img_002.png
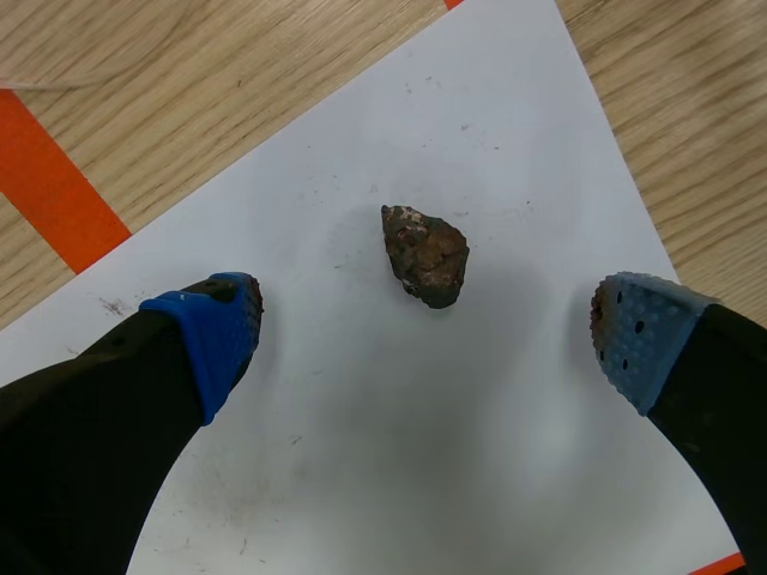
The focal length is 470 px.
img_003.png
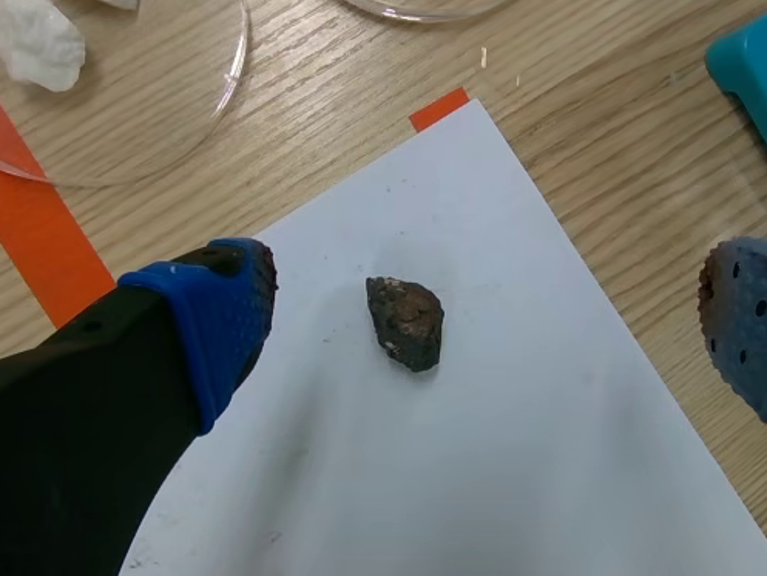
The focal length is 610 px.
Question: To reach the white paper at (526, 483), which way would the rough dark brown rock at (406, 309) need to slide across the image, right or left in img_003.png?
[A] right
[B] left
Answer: A

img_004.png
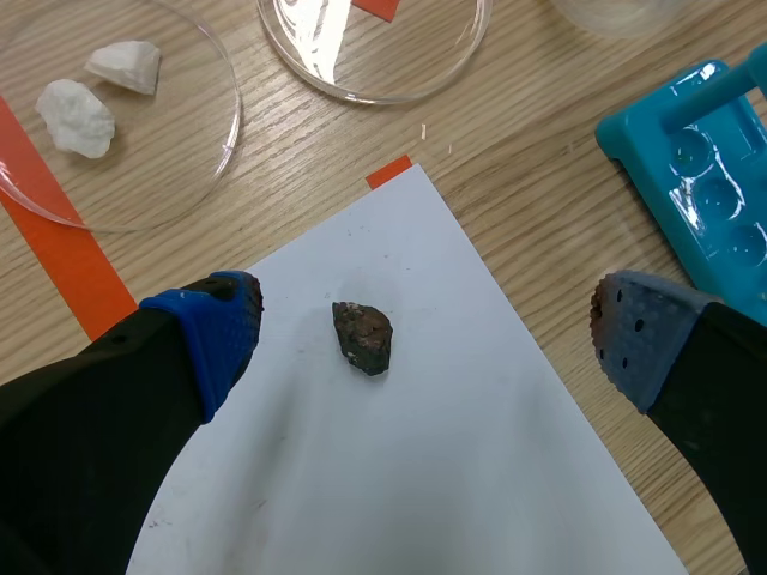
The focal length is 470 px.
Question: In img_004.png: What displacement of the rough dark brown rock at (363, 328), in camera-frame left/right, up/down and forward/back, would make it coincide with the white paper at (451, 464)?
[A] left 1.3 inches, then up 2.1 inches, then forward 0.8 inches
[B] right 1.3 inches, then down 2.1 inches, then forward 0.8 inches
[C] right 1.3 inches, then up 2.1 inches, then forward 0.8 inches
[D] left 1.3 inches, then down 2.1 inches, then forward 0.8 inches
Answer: B

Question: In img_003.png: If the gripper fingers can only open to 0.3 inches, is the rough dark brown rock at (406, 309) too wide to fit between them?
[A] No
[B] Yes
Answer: B

